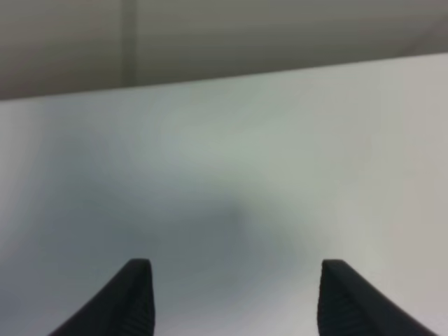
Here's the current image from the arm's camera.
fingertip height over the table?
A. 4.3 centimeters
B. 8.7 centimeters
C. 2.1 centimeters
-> B
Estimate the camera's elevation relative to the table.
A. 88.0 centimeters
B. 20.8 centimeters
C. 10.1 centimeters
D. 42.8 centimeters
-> B
